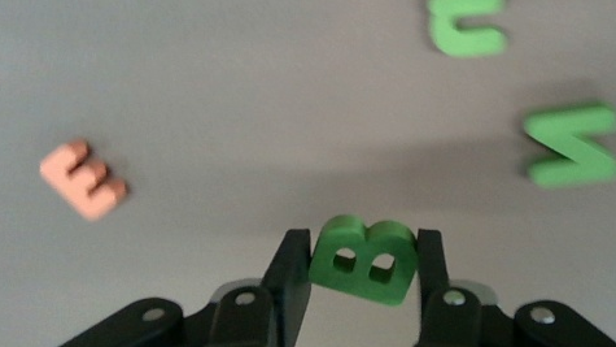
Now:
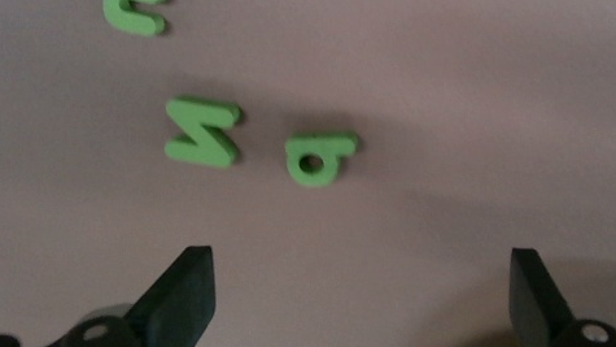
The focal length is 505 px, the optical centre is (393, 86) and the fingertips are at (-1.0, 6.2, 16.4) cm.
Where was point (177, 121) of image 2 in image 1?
[543, 141]
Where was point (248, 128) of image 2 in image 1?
out of view
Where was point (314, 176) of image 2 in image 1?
out of view
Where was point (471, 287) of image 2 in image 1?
out of view
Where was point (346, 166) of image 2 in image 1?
out of view
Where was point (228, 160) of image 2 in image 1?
out of view
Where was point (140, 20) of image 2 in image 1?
[479, 36]
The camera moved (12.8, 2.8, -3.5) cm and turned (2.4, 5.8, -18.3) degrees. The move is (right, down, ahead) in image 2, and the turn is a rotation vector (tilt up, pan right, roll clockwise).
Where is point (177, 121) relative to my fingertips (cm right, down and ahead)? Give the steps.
Match in image 1: (543, 141)
Lens distortion: small
Without the rotation = (543, 141) rotated by (-2.4, -5.8, 18.3) degrees = (463, 196)
Parallax in x = 463 - 177 = 286 px
Pixels from centre = 463 - 393 = 70 px
Depth = (focal length · move right - pixels from centre · move ahead) / parallax = (505 · 12.8 - 70 · (-3.5)) / 286 = (6464 - (-245)) / 286 = 6709 / 286 = 23.5 cm
Right of the camera = (x - centre x) · depth / focal length = (177 - 393) · 23.5 / 505 = -10.1 cm
Down from the camera = (y - centre y) · depth / focal length = (121 - 86) · 23.5 / 505 = 1.6 cm
Offset = (right, down, depth) - fingertips = (-10.1, 1.6, 23.5) - (-1.0, 6.2, 16.4) = (-9.1, -4.6, 7.1) cm
If I closed now, would that point be between the fingertips? no
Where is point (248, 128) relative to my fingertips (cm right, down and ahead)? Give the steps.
Match in image 1: out of view, so can't triangulate
Estimated depth ≈ 23.8 cm
Right of the camera = (x - centre x) · depth / focal length = (248 - 393) · 23.8 / 505 = -6.8 cm
Down from the camera = (y - centre y) · depth / focal length = (128 - 86) · 23.8 / 505 = 2.0 cm
Offset = (right, down, depth) - fingertips = (-6.8, 2.0, 23.8) - (-1.0, 6.2, 16.4) = (-5.8, -4.2, 7.4) cm
If I closed now, would that point be between the fingertips? no
